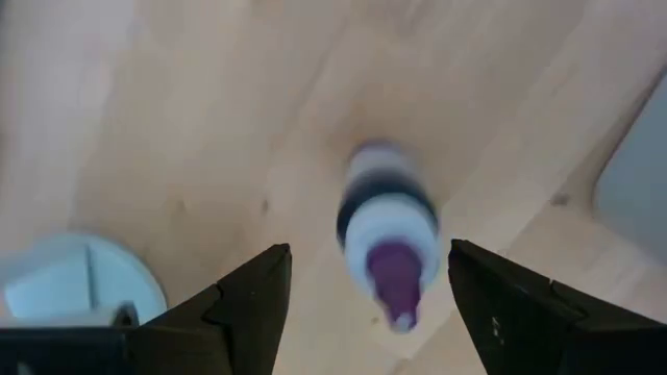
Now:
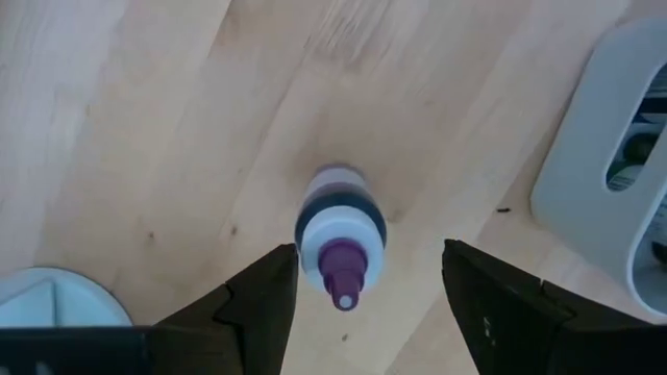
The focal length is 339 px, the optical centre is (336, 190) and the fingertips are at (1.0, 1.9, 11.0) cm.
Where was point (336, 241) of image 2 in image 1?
[384, 239]
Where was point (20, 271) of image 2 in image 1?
[56, 235]
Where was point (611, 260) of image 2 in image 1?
out of view
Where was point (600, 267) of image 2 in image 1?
out of view
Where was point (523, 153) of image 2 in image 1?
[594, 137]
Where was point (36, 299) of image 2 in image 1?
[72, 264]
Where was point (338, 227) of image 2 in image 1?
[385, 223]
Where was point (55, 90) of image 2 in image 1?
[76, 54]
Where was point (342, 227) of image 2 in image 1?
[390, 223]
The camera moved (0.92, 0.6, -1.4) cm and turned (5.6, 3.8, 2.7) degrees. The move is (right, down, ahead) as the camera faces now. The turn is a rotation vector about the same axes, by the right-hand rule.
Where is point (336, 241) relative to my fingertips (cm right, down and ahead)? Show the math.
Same point in image 1: (384, 239)
Lens distortion: small
Without the rotation = (384, 239) rotated by (-5.6, -3.8, -2.7) degrees = (365, 271)
Parallax in y = 271 - 241 = 30 px
Pixels from centre = 271 - 190 = 81 px
Depth = (focal length * move down - pixels from centre * move ahead) / parallax = (339 * 0.6 - 81 * (-1.4)) / 30 = (203.4 - (-113.4)) / 30 = 316.8 / 30 = 10.6 cm
Right of the camera = (x - centre x) * depth / focal length = (336 - 336) * 10.6 / 339 = 0.0 cm
Down from the camera = (y - centre y) * depth / focal length = (241 - 190) * 10.6 / 339 = 1.6 cm
From the fingertips = (right, down, depth) - fingertips = (0.0, 1.6, 10.6) - (1.0, 1.9, 11.0) = (-1.0, -0.3, -0.4) cm
Would closing now pinch that exact spot? yes
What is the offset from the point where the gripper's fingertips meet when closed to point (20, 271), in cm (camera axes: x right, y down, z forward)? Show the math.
Same point in image 1: (56, 235)
Lens distortion: small
Without the rotation = (56, 235) rotated by (-5.6, -3.8, -2.7) degrees = (13, 288)
Parallax in y = 288 - 271 = 17 px
Pixels from centre = 288 - 190 = 98 px
Depth = (focal length * move down - pixels from centre * move ahead) / parallax = (339 * 0.6 - 98 * (-1.4)) / 17 = (203.4 - (-137.2)) / 17 = 340.6 / 17 = 20.0 cm
Right of the camera ≈ -18.9 cm
Down from the camera ≈ 4.8 cm
From the fingertips = (right, down, depth) - fingertips = (-18.9, 4.8, 20.0) - (1.0, 1.9, 11.0) = (-19.9, 2.9, 9.0) cm
Would closing now pinch that exact spot? no
